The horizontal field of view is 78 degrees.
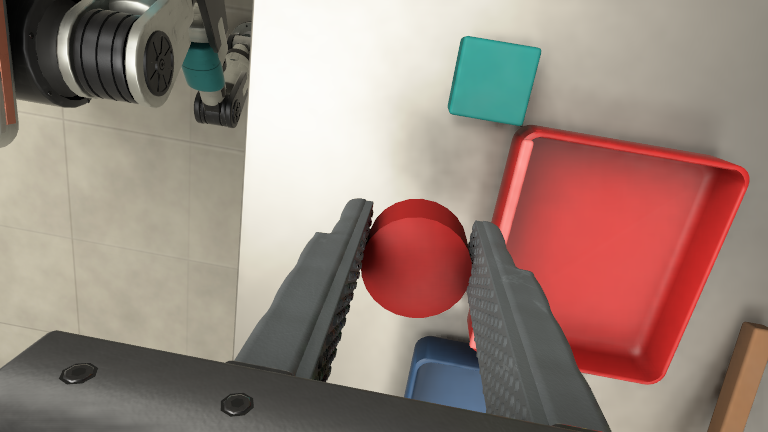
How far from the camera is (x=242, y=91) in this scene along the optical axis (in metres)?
0.862

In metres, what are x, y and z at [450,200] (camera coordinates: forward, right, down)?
(0.295, 0.042, -0.010)

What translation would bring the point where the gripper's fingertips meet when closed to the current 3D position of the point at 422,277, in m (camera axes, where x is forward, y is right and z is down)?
(-0.027, -0.001, 0.015)

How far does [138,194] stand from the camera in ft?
3.735

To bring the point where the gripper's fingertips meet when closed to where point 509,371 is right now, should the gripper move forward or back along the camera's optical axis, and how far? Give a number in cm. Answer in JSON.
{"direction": "back", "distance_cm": 9.5}

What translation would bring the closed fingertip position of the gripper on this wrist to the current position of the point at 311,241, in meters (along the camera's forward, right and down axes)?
(-0.054, -0.039, 0.000)

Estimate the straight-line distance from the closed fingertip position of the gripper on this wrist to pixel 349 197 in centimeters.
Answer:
10.2

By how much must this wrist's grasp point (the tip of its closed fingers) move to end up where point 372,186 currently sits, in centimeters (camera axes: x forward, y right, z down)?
(8.9, -2.3, -2.7)

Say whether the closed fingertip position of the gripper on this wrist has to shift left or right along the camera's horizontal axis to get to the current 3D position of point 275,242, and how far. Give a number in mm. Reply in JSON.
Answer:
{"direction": "left", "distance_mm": 88}

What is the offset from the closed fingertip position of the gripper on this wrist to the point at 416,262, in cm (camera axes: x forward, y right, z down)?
(-2.8, -0.3, 0.9)

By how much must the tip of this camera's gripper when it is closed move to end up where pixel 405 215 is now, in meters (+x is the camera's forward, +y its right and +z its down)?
(-0.025, -0.007, -0.009)

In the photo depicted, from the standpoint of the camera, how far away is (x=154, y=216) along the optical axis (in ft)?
3.786

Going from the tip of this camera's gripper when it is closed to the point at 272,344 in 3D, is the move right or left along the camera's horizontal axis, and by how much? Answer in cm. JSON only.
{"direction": "left", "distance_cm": 3.9}

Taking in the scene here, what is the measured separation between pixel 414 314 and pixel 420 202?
46mm

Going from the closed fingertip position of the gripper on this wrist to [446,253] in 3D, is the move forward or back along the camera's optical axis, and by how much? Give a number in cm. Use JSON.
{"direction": "back", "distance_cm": 3.0}

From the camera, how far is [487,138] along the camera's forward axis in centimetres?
28.1

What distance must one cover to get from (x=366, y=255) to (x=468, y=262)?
4.0 centimetres

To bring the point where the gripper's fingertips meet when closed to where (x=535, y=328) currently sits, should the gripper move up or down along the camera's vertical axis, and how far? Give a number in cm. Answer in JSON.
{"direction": "down", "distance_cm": 2.1}

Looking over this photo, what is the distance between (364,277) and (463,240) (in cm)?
4.2

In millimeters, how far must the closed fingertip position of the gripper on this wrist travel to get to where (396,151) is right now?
94
